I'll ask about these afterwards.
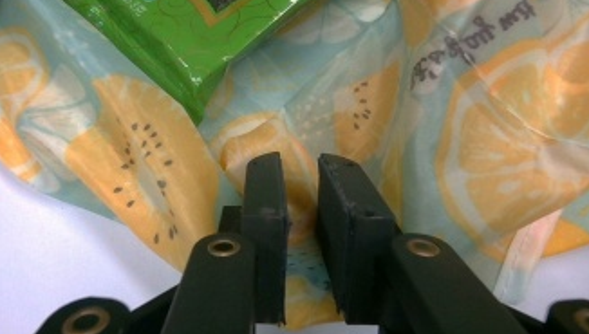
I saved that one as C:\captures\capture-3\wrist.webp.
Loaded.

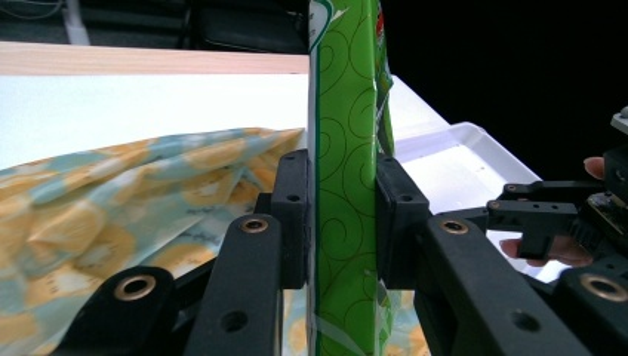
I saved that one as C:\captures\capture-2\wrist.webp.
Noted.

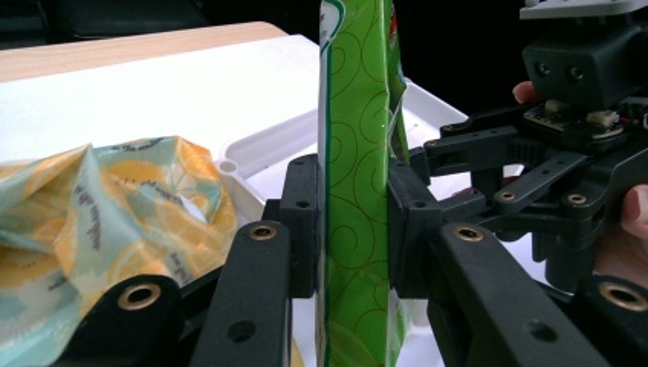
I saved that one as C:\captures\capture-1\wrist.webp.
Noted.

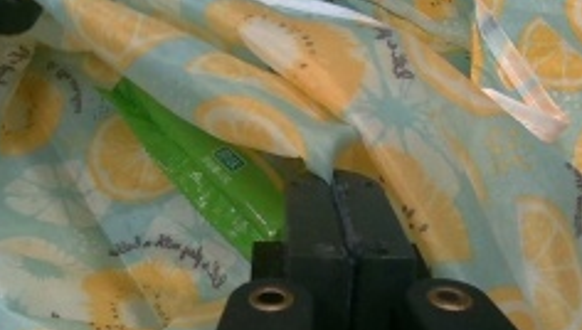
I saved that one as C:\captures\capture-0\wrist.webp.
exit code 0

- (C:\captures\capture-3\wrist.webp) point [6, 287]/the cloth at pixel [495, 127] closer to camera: The cloth at pixel [495, 127].
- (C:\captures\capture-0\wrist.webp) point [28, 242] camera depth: 18.6 centimetres.
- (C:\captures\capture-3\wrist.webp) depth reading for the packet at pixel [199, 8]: 9.7 centimetres.
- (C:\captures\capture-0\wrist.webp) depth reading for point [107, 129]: 22.1 centimetres.
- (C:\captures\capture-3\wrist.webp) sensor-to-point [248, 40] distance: 9.5 centimetres.
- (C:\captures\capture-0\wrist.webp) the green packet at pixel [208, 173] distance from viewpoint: 19.7 centimetres.
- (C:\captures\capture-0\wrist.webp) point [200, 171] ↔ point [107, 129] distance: 5.1 centimetres.
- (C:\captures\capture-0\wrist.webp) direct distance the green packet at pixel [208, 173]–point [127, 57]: 5.5 centimetres.
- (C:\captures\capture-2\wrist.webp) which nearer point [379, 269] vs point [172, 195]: Point [379, 269].
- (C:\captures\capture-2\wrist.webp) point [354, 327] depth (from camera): 8.7 centimetres.
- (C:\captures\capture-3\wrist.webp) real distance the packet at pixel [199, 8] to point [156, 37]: 1.4 centimetres.
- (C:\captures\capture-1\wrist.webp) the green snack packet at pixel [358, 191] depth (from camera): 8.9 centimetres.
